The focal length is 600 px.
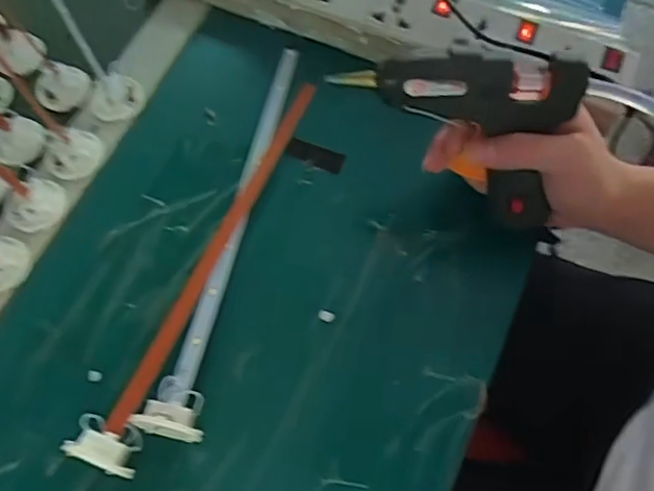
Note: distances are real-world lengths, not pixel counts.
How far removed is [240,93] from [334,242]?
14.2 cm

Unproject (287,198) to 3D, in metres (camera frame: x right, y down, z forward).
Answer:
(-0.027, -0.032, 0.415)

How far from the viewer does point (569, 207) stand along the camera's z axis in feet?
1.207

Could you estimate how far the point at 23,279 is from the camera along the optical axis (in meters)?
0.398

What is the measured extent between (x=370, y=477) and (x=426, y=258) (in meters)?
0.143

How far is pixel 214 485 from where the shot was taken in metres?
0.343

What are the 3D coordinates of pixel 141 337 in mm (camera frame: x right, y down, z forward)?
(-119, 59, 383)

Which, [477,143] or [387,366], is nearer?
[477,143]

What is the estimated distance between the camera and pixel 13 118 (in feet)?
1.451

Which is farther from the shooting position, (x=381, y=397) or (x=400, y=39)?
(x=400, y=39)

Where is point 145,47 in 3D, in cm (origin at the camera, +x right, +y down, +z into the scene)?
(-14.5, -15.8, 48.1)

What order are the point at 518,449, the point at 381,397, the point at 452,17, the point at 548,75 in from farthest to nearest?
the point at 518,449 > the point at 452,17 > the point at 381,397 > the point at 548,75

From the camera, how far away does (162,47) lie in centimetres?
47.5

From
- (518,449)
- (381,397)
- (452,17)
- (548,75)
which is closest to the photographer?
(548,75)

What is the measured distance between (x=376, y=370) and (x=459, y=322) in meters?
0.061

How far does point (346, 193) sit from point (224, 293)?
0.362 ft

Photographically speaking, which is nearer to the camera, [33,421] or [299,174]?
[33,421]

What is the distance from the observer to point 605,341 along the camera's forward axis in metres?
0.541

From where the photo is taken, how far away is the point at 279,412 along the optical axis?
14.20 inches

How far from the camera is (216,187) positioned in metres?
0.421

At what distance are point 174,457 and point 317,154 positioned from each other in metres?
0.219

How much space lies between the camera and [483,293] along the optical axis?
1.252ft

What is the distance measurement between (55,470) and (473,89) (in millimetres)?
321
